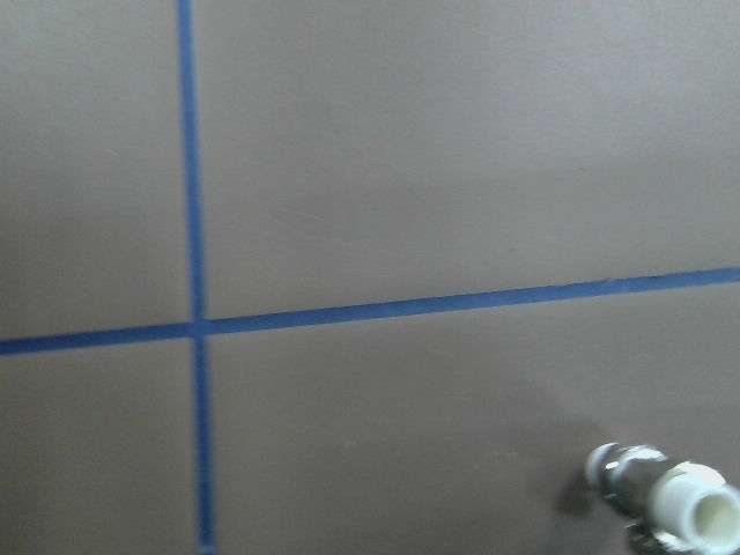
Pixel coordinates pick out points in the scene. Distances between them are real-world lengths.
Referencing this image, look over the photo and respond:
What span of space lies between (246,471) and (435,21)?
327mm

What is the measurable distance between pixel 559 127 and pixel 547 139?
0.012 metres

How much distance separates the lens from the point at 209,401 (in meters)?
0.340

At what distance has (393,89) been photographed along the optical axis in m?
0.369

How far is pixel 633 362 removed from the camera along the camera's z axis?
1.143 feet

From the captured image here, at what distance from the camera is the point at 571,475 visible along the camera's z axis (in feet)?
1.109

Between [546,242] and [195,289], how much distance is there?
0.232 meters

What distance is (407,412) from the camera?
1.122 feet

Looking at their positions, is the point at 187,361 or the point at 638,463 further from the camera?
the point at 187,361

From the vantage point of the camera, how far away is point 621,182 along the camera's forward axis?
0.364 metres

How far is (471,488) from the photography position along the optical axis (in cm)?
33.6

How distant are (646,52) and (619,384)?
232 millimetres

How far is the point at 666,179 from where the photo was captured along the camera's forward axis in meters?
0.365

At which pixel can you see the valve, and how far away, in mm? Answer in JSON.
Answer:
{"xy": [666, 510], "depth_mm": 253}

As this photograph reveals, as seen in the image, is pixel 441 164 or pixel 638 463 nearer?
pixel 638 463

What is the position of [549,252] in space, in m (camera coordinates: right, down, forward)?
(0.119, -0.019, 0.357)

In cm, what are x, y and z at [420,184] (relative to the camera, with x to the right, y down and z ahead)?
(3.3, -6.5, 36.1)

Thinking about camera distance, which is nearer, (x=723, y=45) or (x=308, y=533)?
(x=308, y=533)
